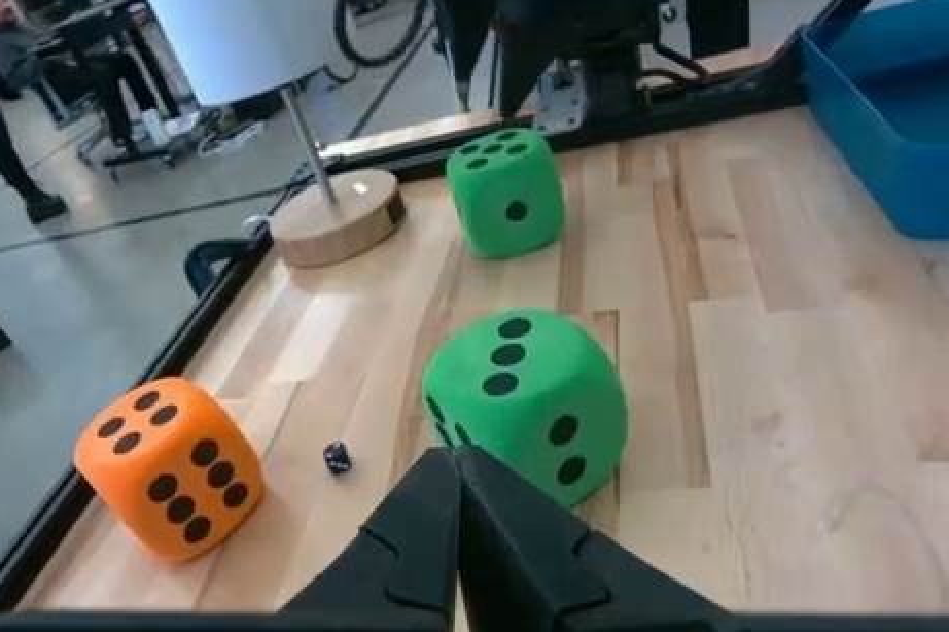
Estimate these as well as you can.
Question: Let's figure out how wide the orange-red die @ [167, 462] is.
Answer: Roughly 10.6 cm.

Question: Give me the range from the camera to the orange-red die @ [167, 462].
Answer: It's roughly 36.3 cm from the lens.

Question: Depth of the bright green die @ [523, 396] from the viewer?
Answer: 30.1 cm from the camera.

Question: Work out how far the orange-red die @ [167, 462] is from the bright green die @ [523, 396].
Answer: They're about 19.6 cm apart.

